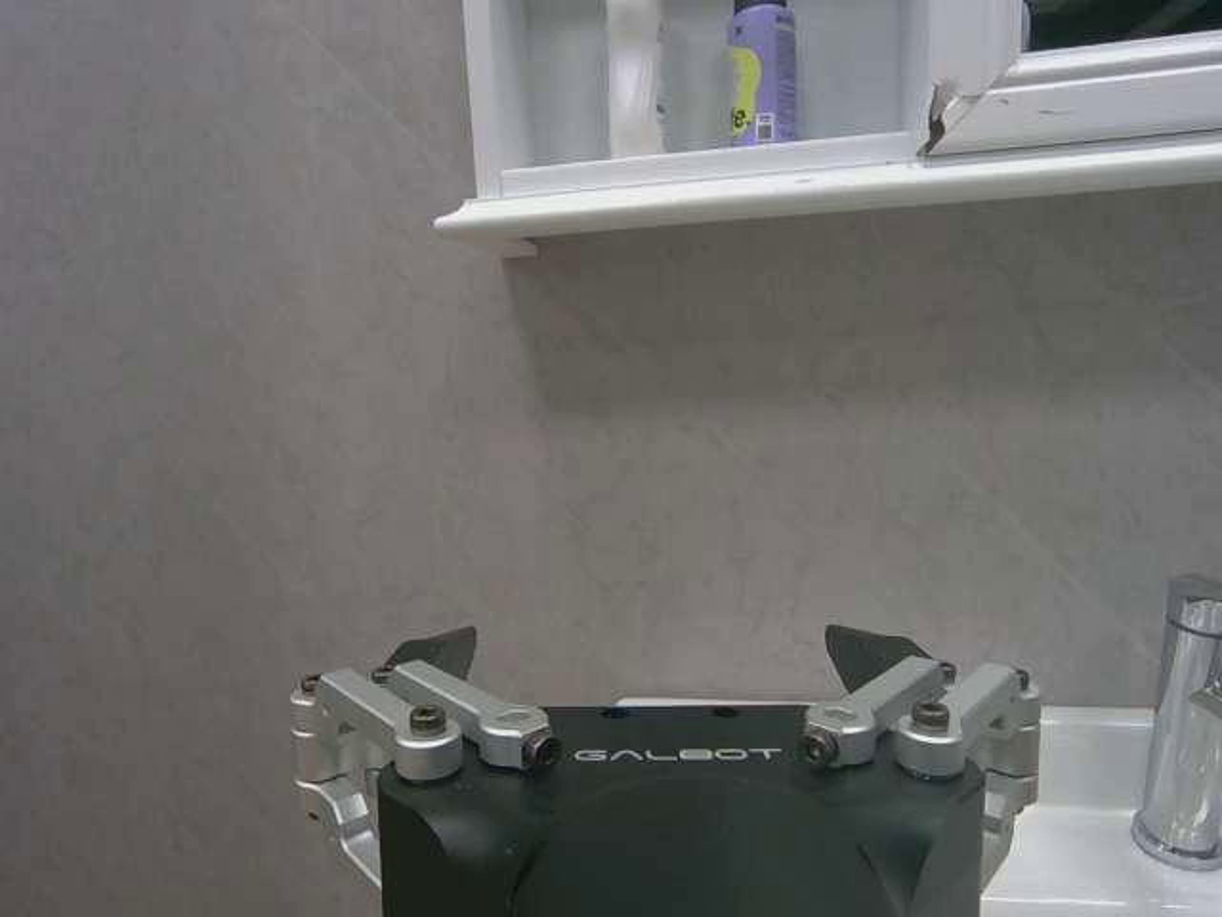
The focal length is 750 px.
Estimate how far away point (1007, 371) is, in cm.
52.8
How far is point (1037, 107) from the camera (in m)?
0.401
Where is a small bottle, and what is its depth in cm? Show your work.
Pixel: (778, 100)
Edges: (734, 73), (795, 72)
Apparent size = sqrt((795 - 734)**2 + (73 - 72)**2) = 61 px
True size ~ 4.0 cm
Distance = focal length * true size / apparent size = 750 * 4.0 / 61 = 49.2 cm
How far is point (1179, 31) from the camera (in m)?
0.431
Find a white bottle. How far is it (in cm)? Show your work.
Pixel: (625, 33)
Edges: (609, 79), (658, 78)
Apparent size = sqrt((658 - 609)**2 + (79 - 78)**2) = 49 px
True size ~ 3.2 cm
Distance = focal length * true size / apparent size = 750 * 3.2 / 49 = 49.0 cm
